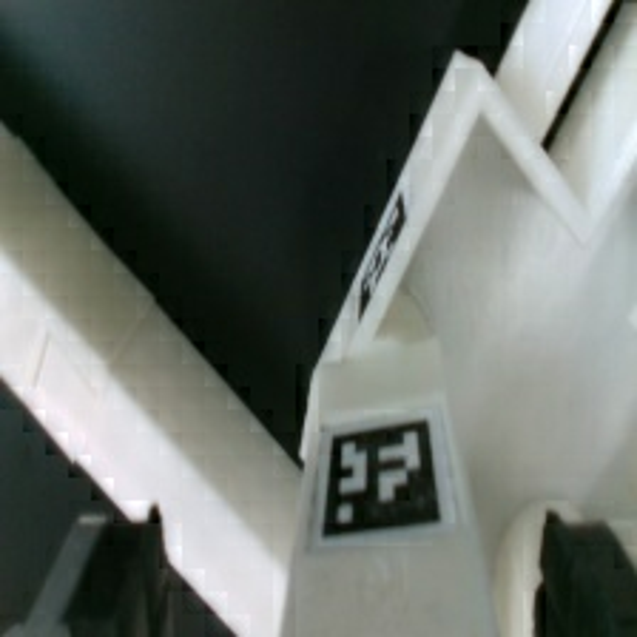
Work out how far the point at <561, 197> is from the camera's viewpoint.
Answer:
The point at <561, 197> sits about 10.1 centimeters away.
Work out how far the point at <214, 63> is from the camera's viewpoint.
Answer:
The point at <214, 63> sits about 12.9 centimeters away.
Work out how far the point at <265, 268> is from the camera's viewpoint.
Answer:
The point at <265, 268> sits about 14.0 centimeters away.
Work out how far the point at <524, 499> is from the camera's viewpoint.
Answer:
The point at <524, 499> sits about 14.5 centimeters away.
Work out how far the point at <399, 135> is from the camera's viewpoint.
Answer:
The point at <399, 135> sits about 12.8 centimeters away.
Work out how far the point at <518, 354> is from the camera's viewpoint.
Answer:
The point at <518, 354> sits about 13.6 centimeters away.
